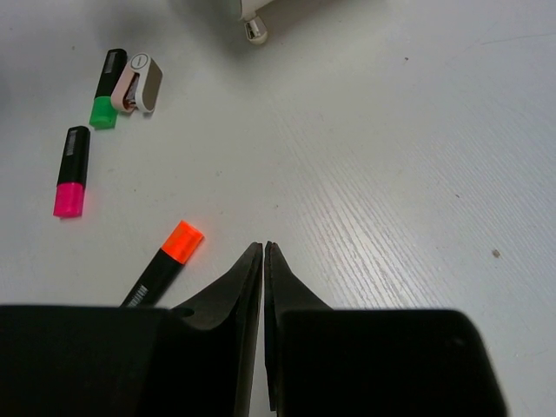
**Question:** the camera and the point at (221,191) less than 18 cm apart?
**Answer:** no

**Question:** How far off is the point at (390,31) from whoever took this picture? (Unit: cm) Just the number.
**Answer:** 36.0

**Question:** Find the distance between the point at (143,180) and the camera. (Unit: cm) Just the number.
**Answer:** 35.4

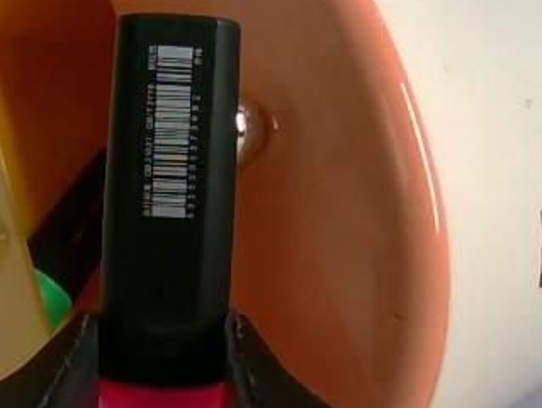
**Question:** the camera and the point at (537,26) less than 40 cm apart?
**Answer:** yes

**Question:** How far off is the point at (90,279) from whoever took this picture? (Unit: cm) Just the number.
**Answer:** 24.6

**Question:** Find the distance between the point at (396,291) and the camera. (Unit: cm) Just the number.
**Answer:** 15.9

